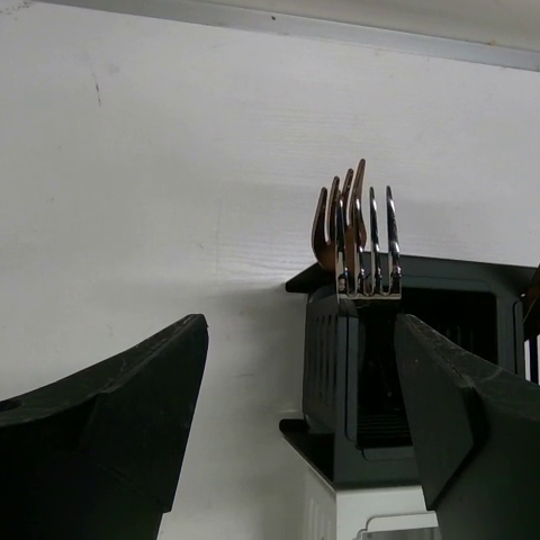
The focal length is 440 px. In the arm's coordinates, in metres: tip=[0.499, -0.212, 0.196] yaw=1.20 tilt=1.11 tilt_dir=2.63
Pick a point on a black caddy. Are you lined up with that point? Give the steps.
Black caddy: pixel (507, 332)
Going straight down, the gripper lands at: (239, 346)
Gap right in the picture ≈ 0.121 m
Gap up in the picture ≈ 0.002 m
Picture right, in the arm's axes = (cos(yaw), sin(yaw)) = (cos(1.20), sin(1.20)) = (0.362, 0.932)
Picture up, in the arm's axes = (-sin(yaw), cos(yaw)) = (-0.932, 0.362)
Move = gap right * picture right + gap up * picture up = 0.121 * (0.362, 0.932) + 0.002 * (-0.932, 0.362) = (0.042, 0.113) m
New position = tip + move = (0.499, -0.212) + (0.042, 0.113) = (0.541, -0.099) m
Distance to move = sqrt(0.042^2 + 0.113^2) = 0.121 m
Lined up (within 0.02 m)? 0.121 >= 0.02, so no
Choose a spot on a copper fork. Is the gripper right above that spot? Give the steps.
Copper fork: pixel (331, 226)
Going straight down, the gripper lands at: (239, 346)
Gap right in the picture ≈ 0.016 m
Gap up in the picture ≈ 0.039 m
Picture right, in the arm's axes = (cos(yaw), sin(yaw)) = (cos(1.20), sin(1.20)) = (0.362, 0.932)
Picture up, in the arm's axes = (-sin(yaw), cos(yaw)) = (-0.932, 0.362)
Move = gap right * picture right + gap up * picture up = 0.016 * (0.362, 0.932) + 0.039 * (-0.932, 0.362) = (-0.031, 0.029) m
New position = tip + move = (0.499, -0.212) + (-0.031, 0.029) = (0.468, -0.183) m
Distance to move = sqrt((-0.031)^2 + 0.029^2) = 0.042 m
Lined up (within 0.02 m)? 0.042 >= 0.02, so no
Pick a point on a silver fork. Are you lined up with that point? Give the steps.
Silver fork: pixel (370, 297)
Going straight down, the gripper lands at: (239, 346)
Gap right in the picture ≈ 0.037 m
Gap up in the picture ≈ 0.014 m
Picture right, in the arm's axes = (cos(yaw), sin(yaw)) = (cos(1.20), sin(1.20)) = (0.362, 0.932)
Picture up, in the arm's axes = (-sin(yaw), cos(yaw)) = (-0.932, 0.362)
Move = gap right * picture right + gap up * picture up = 0.037 * (0.362, 0.932) + 0.014 * (-0.932, 0.362) = (0.000, 0.040) m
New position = tip + move = (0.499, -0.212) + (0.000, 0.040) = (0.499, -0.172) m
Distance to move = sqrt(0.000^2 + 0.040^2) = 0.040 m
Lined up (within 0.02 m)? 0.040 >= 0.02, so no
